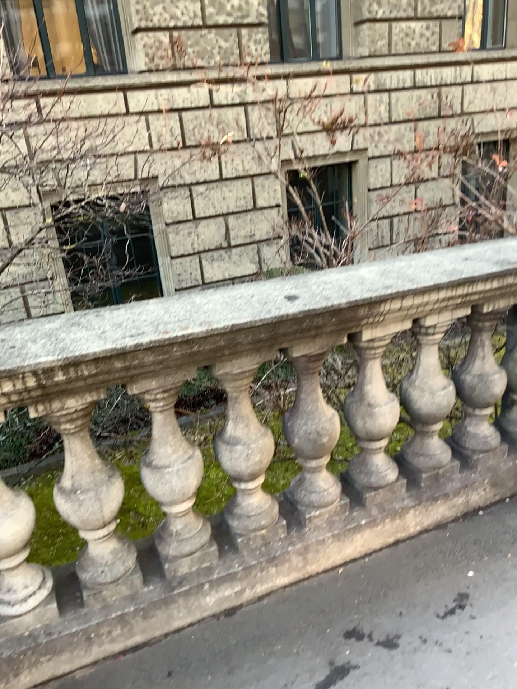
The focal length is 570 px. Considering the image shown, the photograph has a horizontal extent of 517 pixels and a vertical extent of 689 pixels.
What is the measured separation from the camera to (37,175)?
6.74ft

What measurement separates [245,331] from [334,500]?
877 millimetres

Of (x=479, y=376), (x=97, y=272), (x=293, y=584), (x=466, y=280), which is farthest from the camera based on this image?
(x=97, y=272)

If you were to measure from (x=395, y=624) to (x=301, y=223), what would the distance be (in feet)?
5.52

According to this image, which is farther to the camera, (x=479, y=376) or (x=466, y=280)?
(x=479, y=376)

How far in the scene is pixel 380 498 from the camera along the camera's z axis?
6.99 feet

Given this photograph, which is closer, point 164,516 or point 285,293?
point 285,293

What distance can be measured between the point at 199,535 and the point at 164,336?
2.51 ft

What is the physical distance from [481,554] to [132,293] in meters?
2.26

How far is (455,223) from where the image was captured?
101 inches

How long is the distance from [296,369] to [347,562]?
0.78 m

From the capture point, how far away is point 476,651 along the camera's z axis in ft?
5.70

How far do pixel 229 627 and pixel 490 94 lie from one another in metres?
3.11

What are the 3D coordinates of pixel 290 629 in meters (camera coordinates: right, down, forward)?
(0.11, 0.96, 1.85)

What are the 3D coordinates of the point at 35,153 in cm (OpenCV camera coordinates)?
(-77, -63, 196)

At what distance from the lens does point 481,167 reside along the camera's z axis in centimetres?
282

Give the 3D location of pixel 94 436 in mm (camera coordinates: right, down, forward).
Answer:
(-598, 364, 2086)

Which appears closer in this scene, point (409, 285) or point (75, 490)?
point (75, 490)

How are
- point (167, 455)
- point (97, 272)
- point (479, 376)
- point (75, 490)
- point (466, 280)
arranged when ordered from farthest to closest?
point (97, 272) > point (479, 376) > point (466, 280) > point (167, 455) > point (75, 490)

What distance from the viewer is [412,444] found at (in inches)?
87.3

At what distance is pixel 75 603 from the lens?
1.72 metres

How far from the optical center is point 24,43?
5.39 ft

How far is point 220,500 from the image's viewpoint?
221cm
